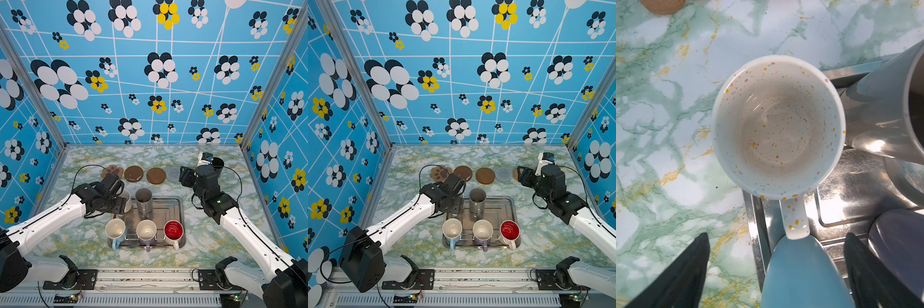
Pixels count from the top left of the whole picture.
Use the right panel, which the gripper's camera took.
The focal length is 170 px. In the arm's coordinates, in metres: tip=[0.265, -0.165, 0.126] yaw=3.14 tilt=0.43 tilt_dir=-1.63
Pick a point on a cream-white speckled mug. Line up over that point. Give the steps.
Cream-white speckled mug: pixel (778, 125)
Going straight down, the gripper lands at: (771, 183)
Error right in the picture ≈ 0.009 m
Error up in the picture ≈ 0.066 m
Picture right, in the arm's axes = (cos(yaw), sin(yaw)) = (cos(3.14), sin(3.14)) = (-1.000, 0.002)
Picture up, in the arm's axes = (-sin(yaw), cos(yaw)) = (-0.002, -1.000)
Move = error right × picture right + error up × picture up = 0.009 × (-1.000, 0.002) + 0.066 × (-0.002, -1.000) = (-0.009, -0.066) m
Target = tip + move = (0.265, -0.165) + (-0.009, -0.066) = (0.256, -0.231) m
Length of the move = √((-0.009)² + (-0.066)²) = 0.067 m
Lined up before the move (within 0.02 m)? 0.067 ≥ 0.02, so no
